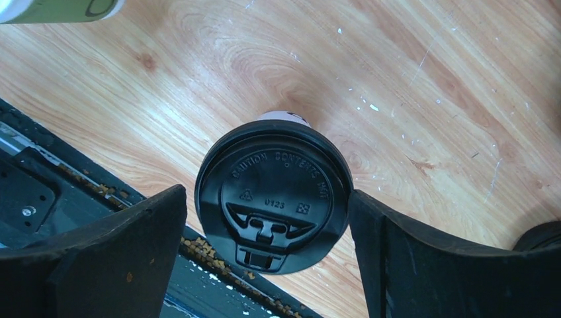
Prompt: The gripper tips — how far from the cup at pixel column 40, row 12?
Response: approx 15.3 cm

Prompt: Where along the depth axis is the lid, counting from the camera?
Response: 14.5 cm, roughly.

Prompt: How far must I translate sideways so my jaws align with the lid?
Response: 0.4 cm right to line up with the lid.

